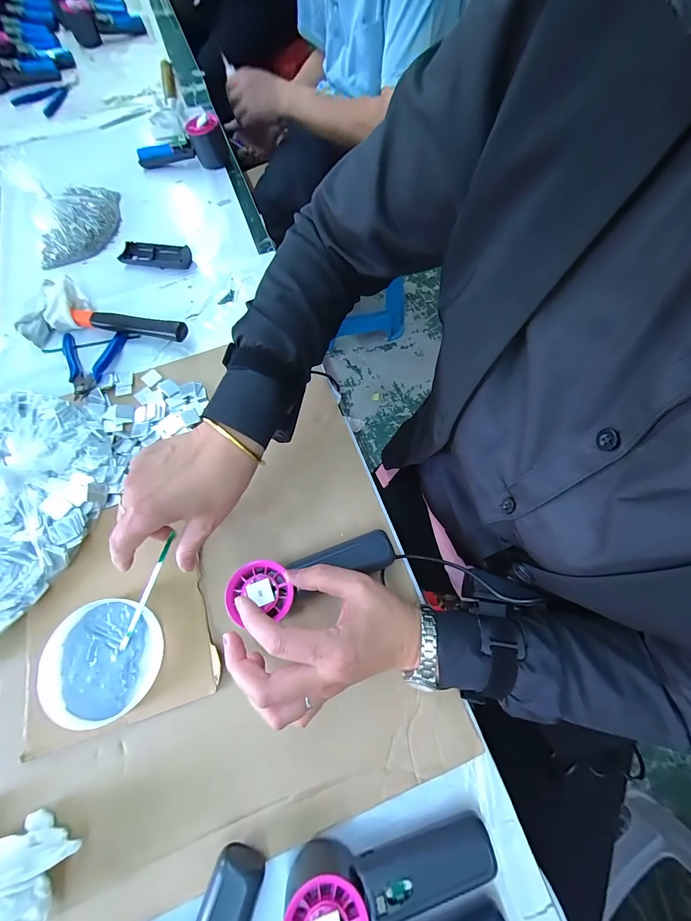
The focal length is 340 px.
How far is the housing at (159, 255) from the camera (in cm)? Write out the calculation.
Endpoints: (118, 256), (192, 261)
Physical size ≈ 11.1 cm
Size in pixels = sqrt((192 - 118)^2 + (261 - 256)^2) = 74 px
Depth = focal length * physical size / size in pixels = 340 * 11.1 / 74 = 51.0 cm
